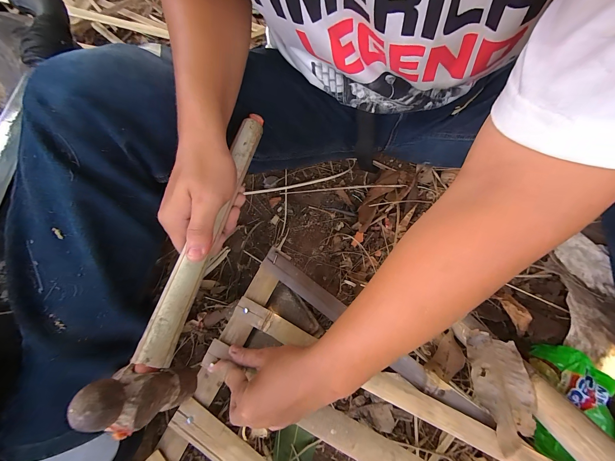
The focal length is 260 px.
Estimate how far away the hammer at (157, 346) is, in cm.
23.5
